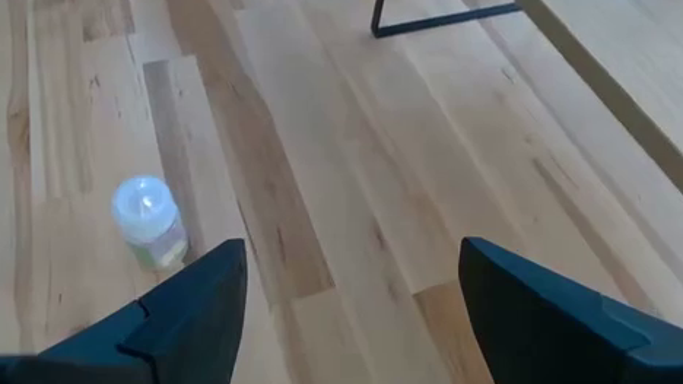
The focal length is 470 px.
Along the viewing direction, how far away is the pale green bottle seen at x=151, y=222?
Depth: 9.8 inches.
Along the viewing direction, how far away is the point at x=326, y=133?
Depth: 14.4 inches.
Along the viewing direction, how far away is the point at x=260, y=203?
Depth: 12.9 inches.
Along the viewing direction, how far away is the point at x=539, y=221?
Depth: 13.6 inches.
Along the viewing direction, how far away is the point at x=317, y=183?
Depth: 13.4 inches.
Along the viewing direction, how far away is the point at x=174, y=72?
Depth: 15.1 inches.
